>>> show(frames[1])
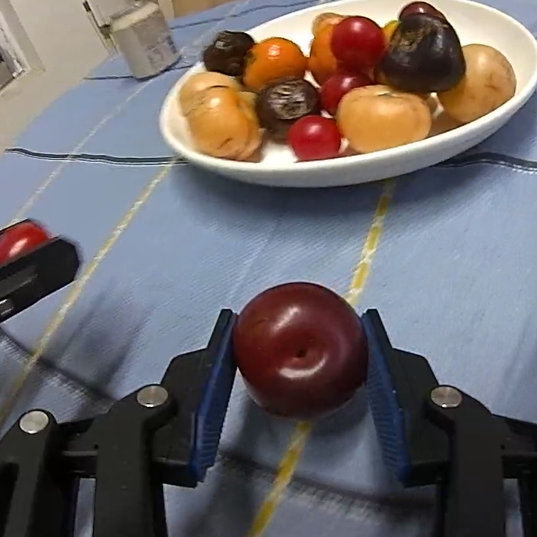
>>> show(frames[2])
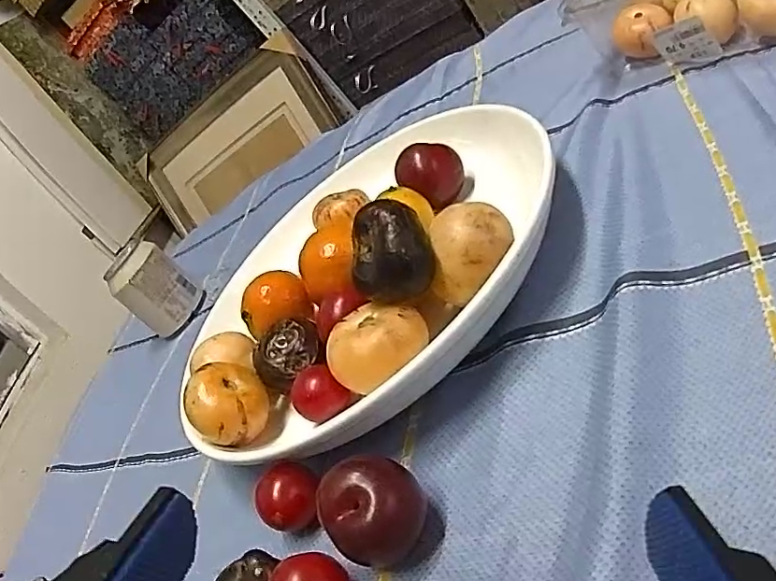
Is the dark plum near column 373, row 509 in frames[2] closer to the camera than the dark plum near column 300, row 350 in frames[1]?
no

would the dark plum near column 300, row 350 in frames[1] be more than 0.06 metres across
no

